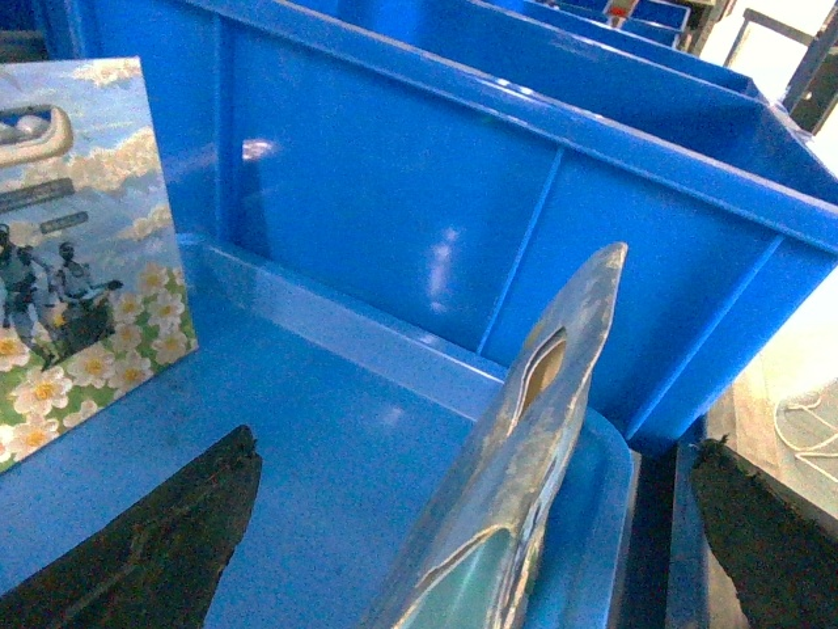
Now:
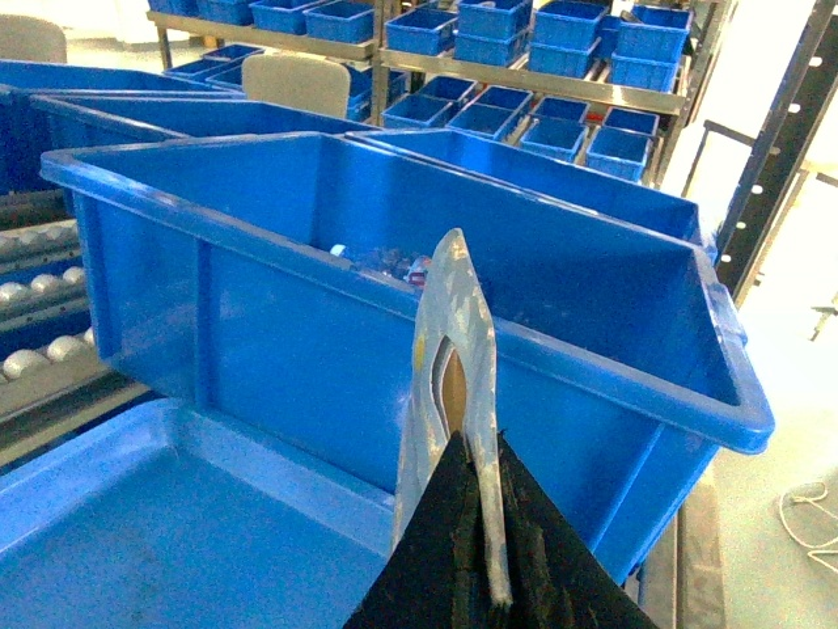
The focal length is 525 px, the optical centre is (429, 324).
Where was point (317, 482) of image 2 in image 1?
[357, 321]
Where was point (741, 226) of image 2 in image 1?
[807, 96]
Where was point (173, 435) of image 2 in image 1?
[192, 274]
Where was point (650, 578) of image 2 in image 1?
[713, 428]
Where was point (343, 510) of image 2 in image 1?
[386, 350]
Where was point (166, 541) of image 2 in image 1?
[195, 373]
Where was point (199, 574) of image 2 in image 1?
[233, 406]
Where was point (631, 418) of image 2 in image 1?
[743, 229]
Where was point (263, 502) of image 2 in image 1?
[296, 343]
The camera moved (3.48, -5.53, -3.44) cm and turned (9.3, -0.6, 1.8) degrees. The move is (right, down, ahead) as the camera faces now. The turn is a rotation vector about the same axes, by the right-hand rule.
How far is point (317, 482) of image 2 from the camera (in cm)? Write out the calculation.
Same point in image 1: (357, 321)
Lens distortion: small
With the camera's turn undone = (357, 321) rotated by (-9.3, 0.6, -1.8) degrees = (363, 409)
Parallax in y = 409 - 482 = -73 px
Pixels from centre = 409 - 324 = 85 px
Depth = (focal length · move down - pixels from centre · move ahead) / parallax = (525 · (-5.53) - 85 · (-3.44)) / (-73) = (-2903.25 - (-292.4)) / (-73) = -2610.85 / (-73) = 35.8 cm
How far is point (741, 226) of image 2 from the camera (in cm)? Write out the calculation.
Same point in image 1: (807, 96)
Lens distortion: small
With the camera's turn undone = (807, 96) rotated by (-9.3, 0.6, -1.8) degrees = (788, 179)
Parallax in x = 788 - 741 = 47 px
Pixels from centre = 788 - 429 = 359 px
Depth = (focal length · move right - pixels from centre · move ahead) / parallax = (525 · 3.48 - 359 · (-3.44)) / 47 = (1827 - (-1234.96)) / 47 = 3061.96 / 47 = 65.1 cm
